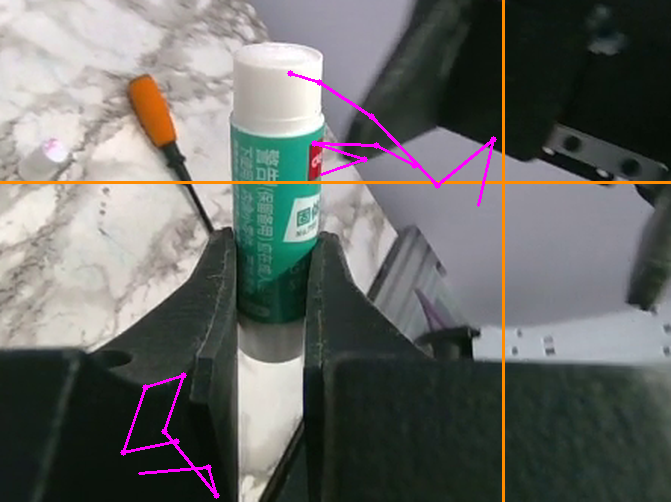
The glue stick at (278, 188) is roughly 0.02 metres across.
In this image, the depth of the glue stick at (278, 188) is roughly 0.12 metres.
